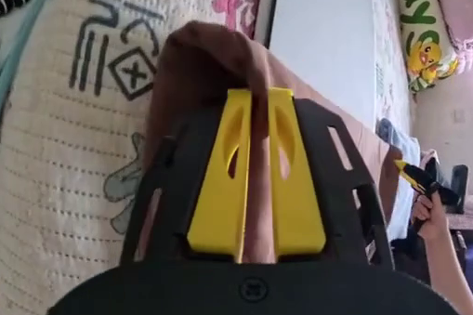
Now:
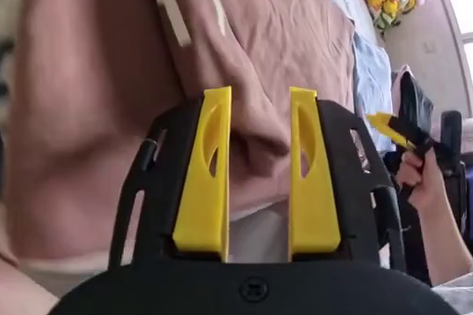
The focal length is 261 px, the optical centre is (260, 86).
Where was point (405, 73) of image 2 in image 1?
[431, 159]
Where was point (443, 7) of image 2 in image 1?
out of view
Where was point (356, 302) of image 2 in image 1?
on the gripper
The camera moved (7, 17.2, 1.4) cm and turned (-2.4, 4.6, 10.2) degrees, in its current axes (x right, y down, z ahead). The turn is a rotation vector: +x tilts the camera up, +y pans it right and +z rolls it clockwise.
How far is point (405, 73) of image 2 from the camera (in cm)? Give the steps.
Match in image 1: (431, 159)
Lens distortion: too large to triangulate
Depth by eye ≈ 89.1 cm
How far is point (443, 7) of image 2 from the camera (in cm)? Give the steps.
Match in image 1: out of view, so can't triangulate
Depth by eye ≈ 149.1 cm
